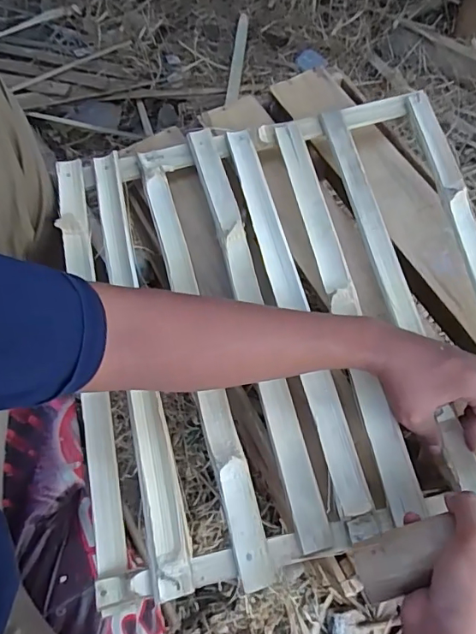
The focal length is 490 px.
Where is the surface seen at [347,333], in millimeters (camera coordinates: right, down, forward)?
(101, 15, 446)

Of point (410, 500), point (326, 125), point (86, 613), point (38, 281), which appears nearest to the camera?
point (38, 281)

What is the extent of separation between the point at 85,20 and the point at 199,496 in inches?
42.53

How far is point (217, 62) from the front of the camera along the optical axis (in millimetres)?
1172

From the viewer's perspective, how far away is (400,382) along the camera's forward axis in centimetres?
43.6

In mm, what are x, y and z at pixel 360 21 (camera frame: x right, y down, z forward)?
(293, -703, 1142)

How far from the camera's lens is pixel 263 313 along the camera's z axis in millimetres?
445

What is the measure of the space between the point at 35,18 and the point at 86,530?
1.16m

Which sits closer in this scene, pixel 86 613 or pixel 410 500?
pixel 410 500

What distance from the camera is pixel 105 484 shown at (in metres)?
0.47

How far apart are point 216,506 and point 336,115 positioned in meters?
0.60

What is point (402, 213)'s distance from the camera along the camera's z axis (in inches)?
24.10

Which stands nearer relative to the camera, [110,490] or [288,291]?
[110,490]

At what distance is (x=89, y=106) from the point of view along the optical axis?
1.11 m

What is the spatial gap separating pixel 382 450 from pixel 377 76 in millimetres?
1039

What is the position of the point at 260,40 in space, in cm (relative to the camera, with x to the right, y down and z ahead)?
(5.9, -70.1, 122.9)

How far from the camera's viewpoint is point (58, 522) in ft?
1.82

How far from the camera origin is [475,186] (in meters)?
1.03

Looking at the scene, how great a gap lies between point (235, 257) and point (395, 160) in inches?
10.53

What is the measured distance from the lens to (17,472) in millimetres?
568

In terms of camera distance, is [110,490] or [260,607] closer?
[110,490]

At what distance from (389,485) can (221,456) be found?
0.519 ft

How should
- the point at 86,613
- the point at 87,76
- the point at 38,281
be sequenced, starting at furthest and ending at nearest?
the point at 87,76
the point at 86,613
the point at 38,281
